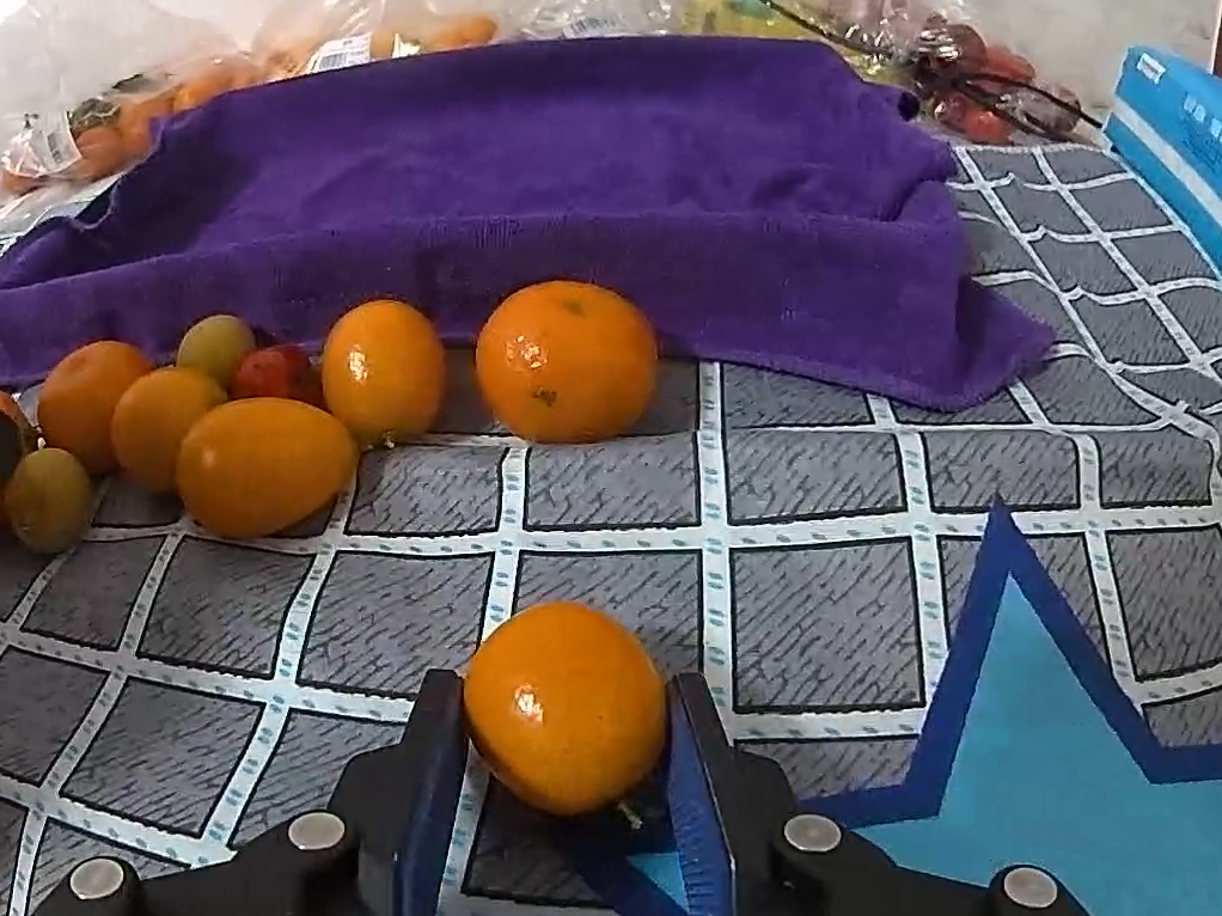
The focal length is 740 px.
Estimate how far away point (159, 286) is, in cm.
19.6
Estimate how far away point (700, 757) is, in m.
0.090
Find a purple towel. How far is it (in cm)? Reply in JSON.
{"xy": [745, 273], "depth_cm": 17.2}
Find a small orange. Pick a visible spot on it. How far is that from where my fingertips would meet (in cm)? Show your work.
Where the fingertips would meet: at (568, 710), depth ≈ 12.9 cm
Small orange: at (560, 688), depth ≈ 10.2 cm
Ahead = object depth − fingertip depth = 10.2 − 12.9 = -2.7 cm
Right of the fingertips ≈ -0.1 cm
Down from the fingertips ≈ -1.1 cm
Distance = √(ahead² + right² + down²) = √((-2.7)² + (-0.1)² + (-1.1)²) = 2.9 cm
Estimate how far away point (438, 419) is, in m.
0.180
